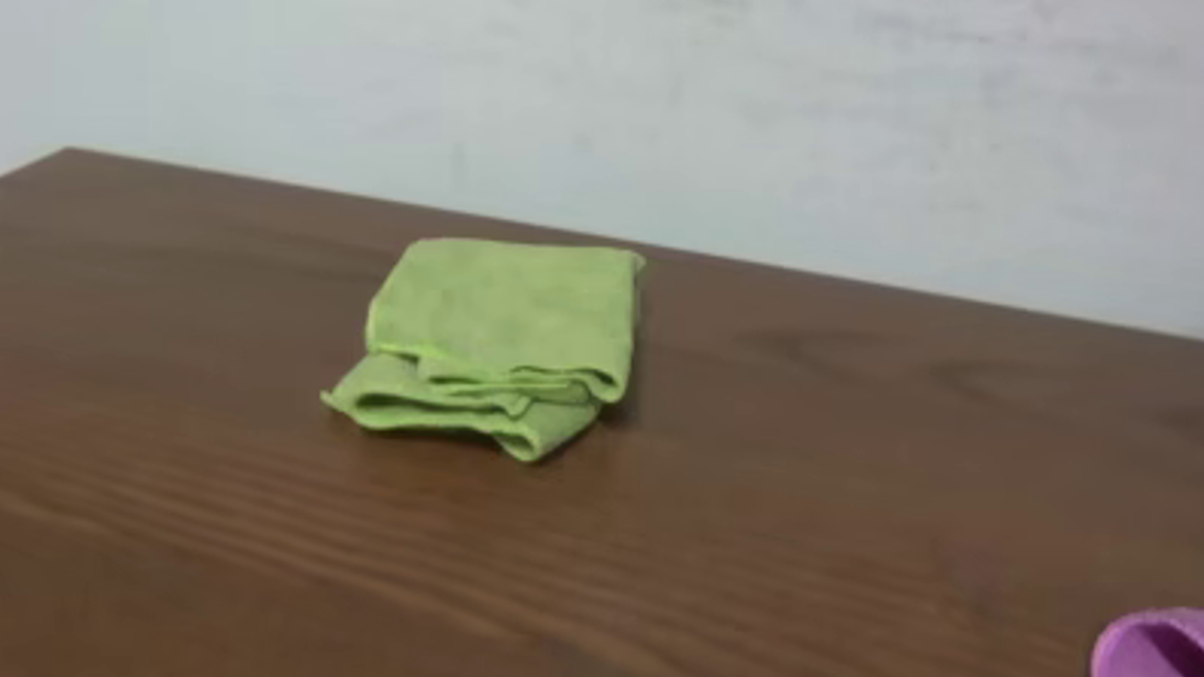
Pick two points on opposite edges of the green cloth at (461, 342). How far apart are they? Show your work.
Physical span ≈ 11.6 cm
Opposite edges: (368, 332), (628, 360)
Span in the image = √((628 − 368)² + (360 − 332)²) = 262 px
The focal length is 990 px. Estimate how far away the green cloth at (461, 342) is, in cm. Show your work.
Depth = focal length × physical span / span in the image = 990 × 11.6 / 262 = 43.8 cm
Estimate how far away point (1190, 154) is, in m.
0.540
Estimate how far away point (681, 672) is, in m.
0.330
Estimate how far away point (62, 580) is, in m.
0.347
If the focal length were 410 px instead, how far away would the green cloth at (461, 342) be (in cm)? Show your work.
Depth = focal length × physical span / span in the image = 410 × 11.6 / 262 = 18.2 cm
